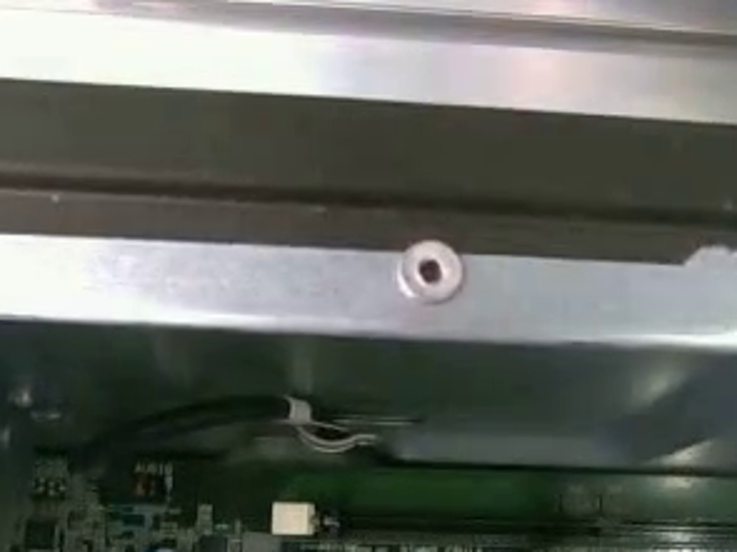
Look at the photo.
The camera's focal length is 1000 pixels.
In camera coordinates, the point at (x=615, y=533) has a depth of 21.9 cm.
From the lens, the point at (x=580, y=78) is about 28.6 cm away.
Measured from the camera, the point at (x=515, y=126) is 7.9 cm away.
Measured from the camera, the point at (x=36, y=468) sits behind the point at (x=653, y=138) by 13.3 cm.
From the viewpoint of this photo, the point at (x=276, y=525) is 19.7 cm away.
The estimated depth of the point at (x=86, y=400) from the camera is 15.7 cm.
